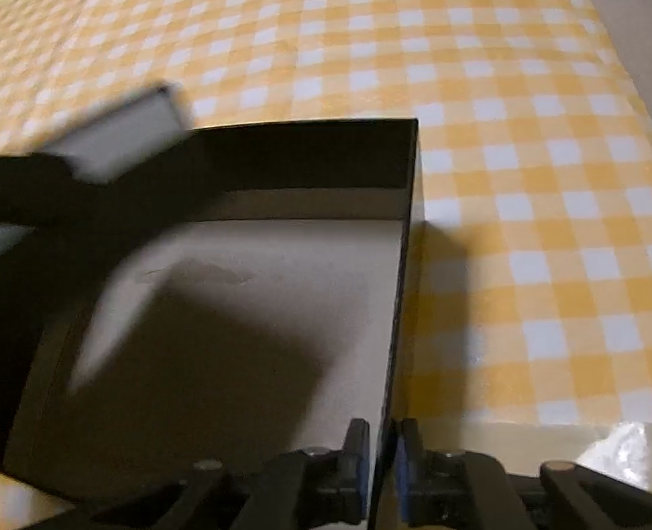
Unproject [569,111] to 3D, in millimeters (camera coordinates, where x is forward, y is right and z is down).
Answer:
(278, 150, -100)

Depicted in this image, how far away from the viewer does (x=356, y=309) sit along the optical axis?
23.3cm

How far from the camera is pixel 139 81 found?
1.272ft

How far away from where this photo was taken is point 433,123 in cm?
29.4

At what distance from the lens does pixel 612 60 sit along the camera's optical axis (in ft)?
1.002

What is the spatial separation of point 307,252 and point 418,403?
9.7 cm

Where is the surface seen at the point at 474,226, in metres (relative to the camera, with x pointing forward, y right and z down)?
(0.249, 0.076, -0.020)

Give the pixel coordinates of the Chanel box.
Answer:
[122,133]

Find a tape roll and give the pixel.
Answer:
(638, 455)

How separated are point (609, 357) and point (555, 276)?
4.8 centimetres

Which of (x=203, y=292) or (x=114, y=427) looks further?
(x=203, y=292)

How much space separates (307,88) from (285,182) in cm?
11.6

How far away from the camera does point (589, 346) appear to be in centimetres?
20.1

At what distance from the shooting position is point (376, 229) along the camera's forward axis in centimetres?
25.6

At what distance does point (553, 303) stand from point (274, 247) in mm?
144

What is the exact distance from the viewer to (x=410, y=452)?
0.332ft

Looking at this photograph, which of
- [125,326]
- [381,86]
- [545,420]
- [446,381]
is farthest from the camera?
[381,86]

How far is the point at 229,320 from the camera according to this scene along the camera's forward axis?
0.802 feet

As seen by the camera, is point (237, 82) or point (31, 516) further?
point (237, 82)
